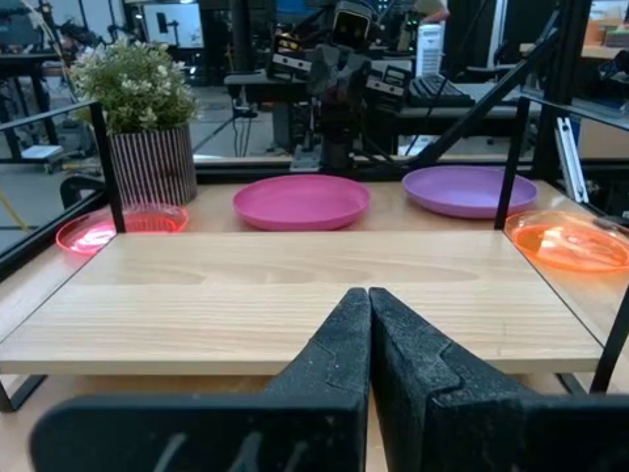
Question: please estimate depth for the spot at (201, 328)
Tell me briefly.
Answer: Somewhere near 30.1 cm.

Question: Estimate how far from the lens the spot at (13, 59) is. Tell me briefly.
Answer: Somewhere near 327.3 cm.

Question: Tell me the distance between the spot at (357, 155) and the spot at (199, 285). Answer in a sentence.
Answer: It's about 49.5 cm.

